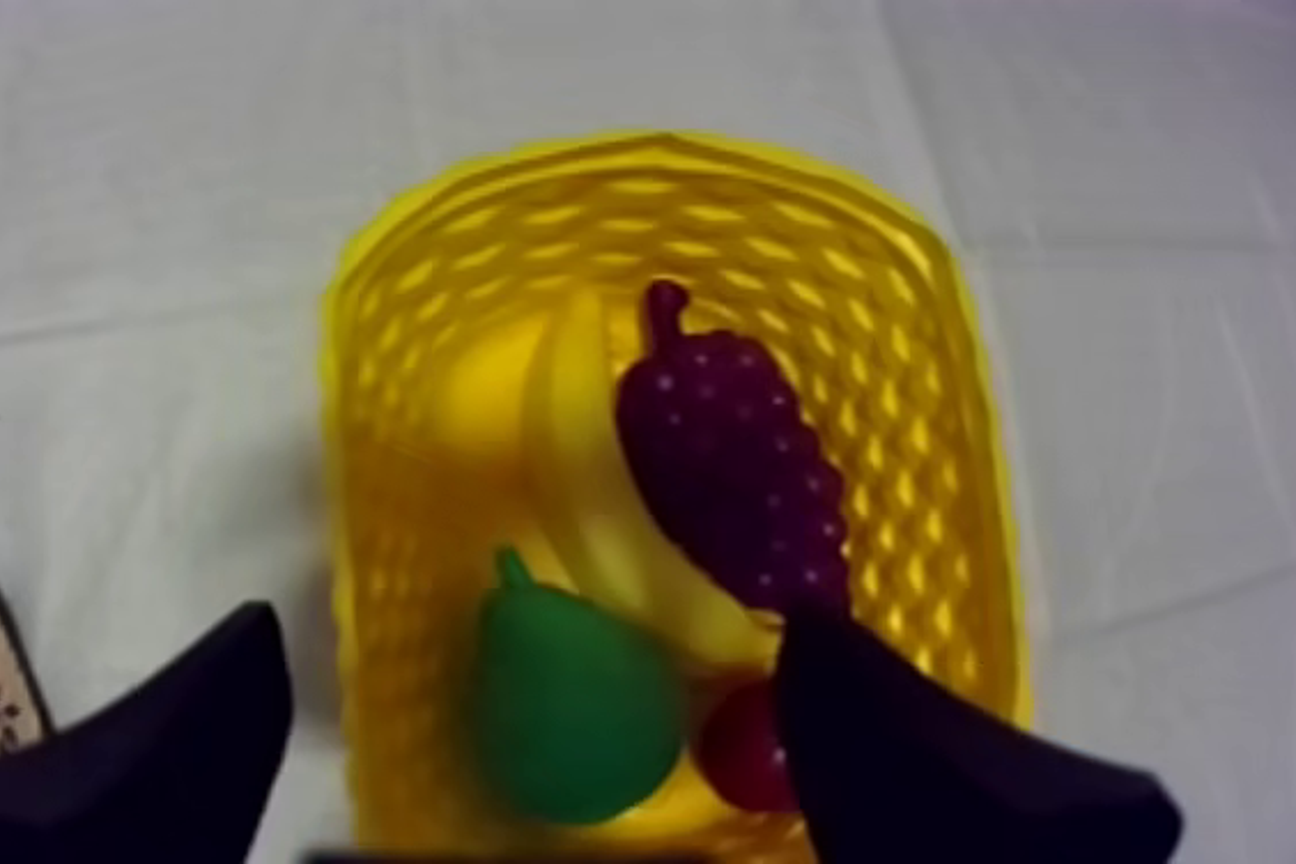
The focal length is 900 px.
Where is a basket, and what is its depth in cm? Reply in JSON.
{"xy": [812, 265], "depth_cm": 28.3}
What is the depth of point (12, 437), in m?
0.30
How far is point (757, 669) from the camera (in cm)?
29.2
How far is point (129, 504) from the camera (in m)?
0.30
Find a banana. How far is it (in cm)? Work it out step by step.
Location: (630, 571)
Edge pixels: (538, 351), (705, 668)
Span in pixels = sqrt((705 - 538)**2 + (668 - 351)**2) = 358 px
Actual span ~ 12.3 cm
Distance = focal length * actual span / span in pixels = 900 * 12.3 / 358 = 30.9 cm
